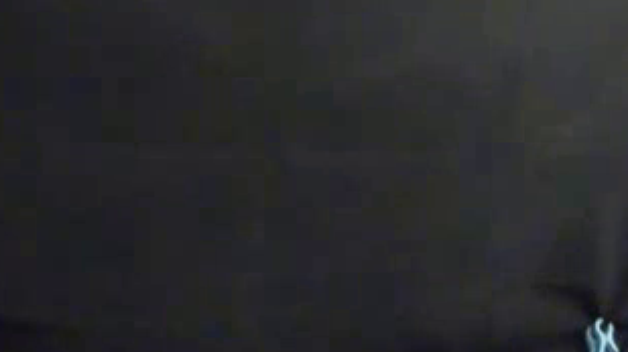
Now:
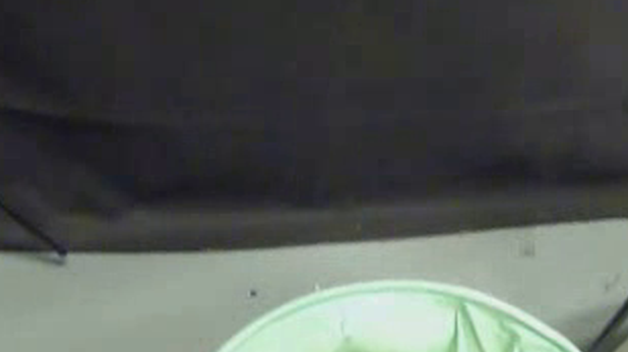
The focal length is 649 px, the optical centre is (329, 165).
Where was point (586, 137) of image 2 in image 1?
[495, 313]
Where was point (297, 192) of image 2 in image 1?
out of view
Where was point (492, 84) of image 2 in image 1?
[397, 273]
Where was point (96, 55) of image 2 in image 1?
[4, 250]
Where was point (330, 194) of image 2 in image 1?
out of view
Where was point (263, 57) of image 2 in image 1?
[167, 256]
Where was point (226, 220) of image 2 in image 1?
out of view
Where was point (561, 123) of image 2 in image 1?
[469, 302]
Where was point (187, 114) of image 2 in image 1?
[95, 309]
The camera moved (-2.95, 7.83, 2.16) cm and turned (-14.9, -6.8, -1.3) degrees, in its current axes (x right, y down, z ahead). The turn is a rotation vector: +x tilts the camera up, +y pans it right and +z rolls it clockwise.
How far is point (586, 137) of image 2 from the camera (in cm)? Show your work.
In image 1: (495, 313)
Lens distortion: too large to triangulate
Estimated depth ≈ 114.9 cm
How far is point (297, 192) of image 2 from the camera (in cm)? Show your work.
In image 1: out of view, so can't triangulate
Estimated depth ≈ 115.2 cm
